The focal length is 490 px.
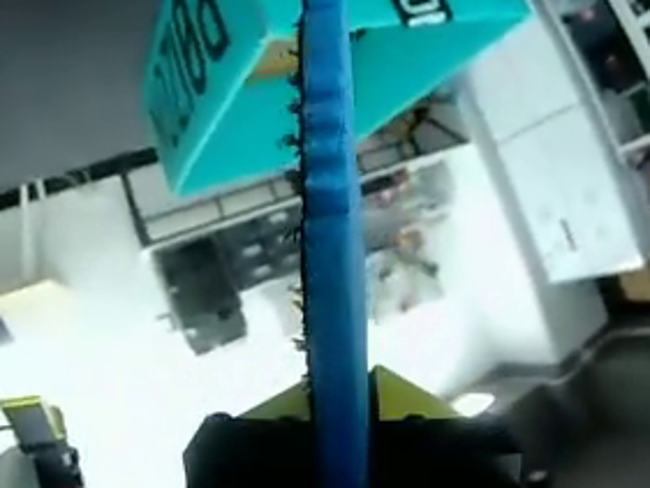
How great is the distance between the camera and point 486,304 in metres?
3.844

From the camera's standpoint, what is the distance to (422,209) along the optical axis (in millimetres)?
3560

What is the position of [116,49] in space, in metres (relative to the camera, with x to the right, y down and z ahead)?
(-0.240, -0.212, 0.486)

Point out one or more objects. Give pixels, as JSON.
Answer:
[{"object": "insole", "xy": [336, 218]}]

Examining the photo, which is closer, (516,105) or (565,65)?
(565,65)

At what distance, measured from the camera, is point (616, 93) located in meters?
2.452

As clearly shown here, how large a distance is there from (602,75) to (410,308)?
217.3 centimetres

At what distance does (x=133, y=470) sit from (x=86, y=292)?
1.159m

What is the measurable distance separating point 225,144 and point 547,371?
3.597 meters

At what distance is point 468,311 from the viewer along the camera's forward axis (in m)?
3.905

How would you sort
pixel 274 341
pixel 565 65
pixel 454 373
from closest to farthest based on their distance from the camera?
pixel 565 65, pixel 274 341, pixel 454 373

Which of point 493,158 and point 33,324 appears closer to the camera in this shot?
point 33,324

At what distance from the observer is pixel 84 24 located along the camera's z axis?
1.343 feet

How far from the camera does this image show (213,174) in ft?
2.154

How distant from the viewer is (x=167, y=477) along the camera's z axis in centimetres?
279.0

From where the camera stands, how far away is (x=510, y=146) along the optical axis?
317.3 cm

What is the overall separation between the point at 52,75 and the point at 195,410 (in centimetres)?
279.9

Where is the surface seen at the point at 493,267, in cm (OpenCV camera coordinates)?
(129.2, 19.7, 360.8)
